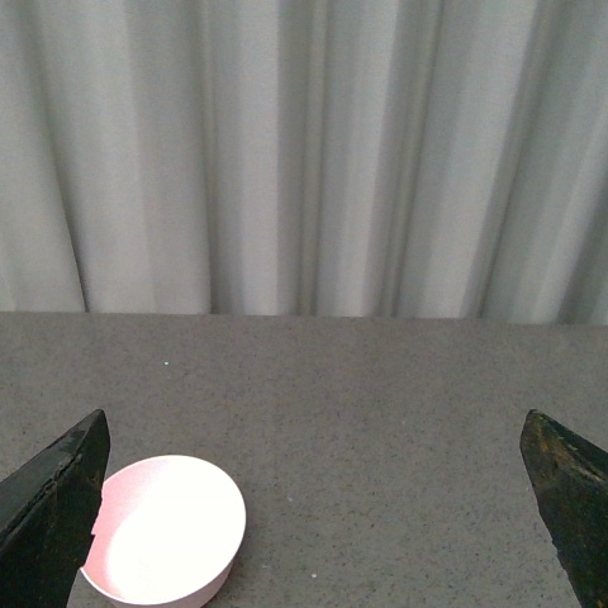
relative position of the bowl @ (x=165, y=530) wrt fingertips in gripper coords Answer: Left by 4in, down by 12in, forward by 8in
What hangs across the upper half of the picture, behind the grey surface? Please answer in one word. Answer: Curtain
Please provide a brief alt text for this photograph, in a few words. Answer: Pink bowl on a speckled grey surface
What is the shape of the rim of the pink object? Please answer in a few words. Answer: Round, nearly circular
